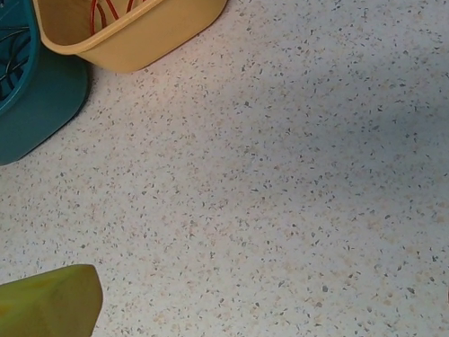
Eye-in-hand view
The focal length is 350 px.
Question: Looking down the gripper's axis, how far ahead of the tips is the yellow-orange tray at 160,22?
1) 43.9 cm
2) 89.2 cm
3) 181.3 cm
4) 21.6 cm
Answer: 4

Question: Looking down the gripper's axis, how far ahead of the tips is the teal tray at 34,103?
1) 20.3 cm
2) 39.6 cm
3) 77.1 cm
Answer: 1

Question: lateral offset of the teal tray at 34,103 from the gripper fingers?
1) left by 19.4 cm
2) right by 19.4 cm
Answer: 1

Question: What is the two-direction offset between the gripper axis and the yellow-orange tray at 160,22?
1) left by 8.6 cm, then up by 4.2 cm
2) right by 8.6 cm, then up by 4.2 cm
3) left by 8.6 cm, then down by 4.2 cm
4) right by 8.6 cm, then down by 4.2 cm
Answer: 1

